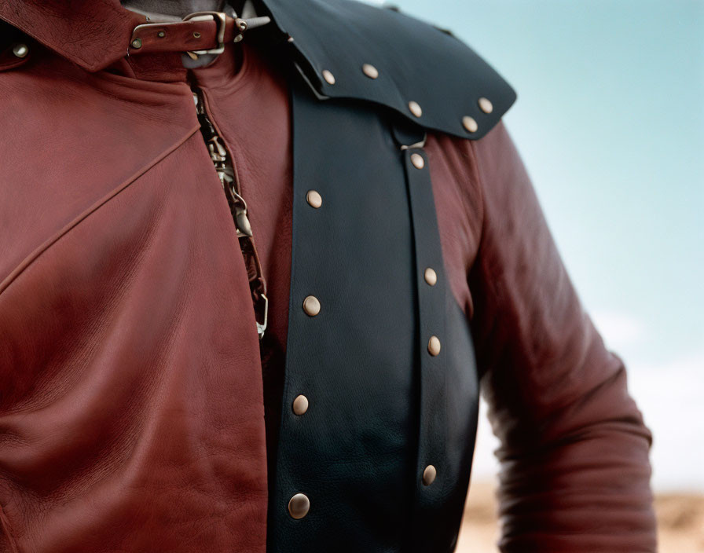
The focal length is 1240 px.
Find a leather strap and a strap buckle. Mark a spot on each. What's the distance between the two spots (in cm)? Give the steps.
Leather strap: pixel (188, 34), depth ≈ 86.5 cm
Strap buckle: pixel (219, 24), depth ≈ 88.0 cm
Difference across the image ≈ 2.2 cm
Depth difference = 88.0 - 86.5 = 1.5 cm
Straight-line distance = sqrt(difference across the image^2 + depth difference^2) = sqrt(2.2^2 + 1.5^2) = 2.7 cm
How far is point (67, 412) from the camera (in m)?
0.782
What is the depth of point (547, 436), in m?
1.061
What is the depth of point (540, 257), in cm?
106.6
